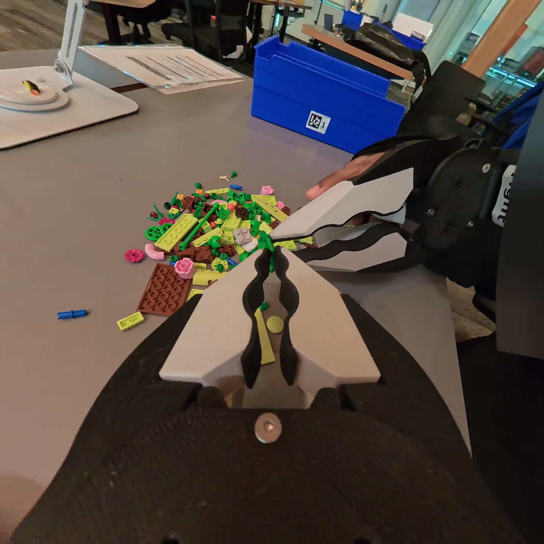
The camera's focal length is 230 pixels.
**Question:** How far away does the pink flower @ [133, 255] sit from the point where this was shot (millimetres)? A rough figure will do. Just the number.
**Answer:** 205

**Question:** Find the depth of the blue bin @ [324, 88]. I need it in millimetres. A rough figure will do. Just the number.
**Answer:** 401

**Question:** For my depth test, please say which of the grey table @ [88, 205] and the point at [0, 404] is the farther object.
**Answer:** grey table @ [88, 205]

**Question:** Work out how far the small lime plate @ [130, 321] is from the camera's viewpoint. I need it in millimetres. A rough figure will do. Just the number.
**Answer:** 171

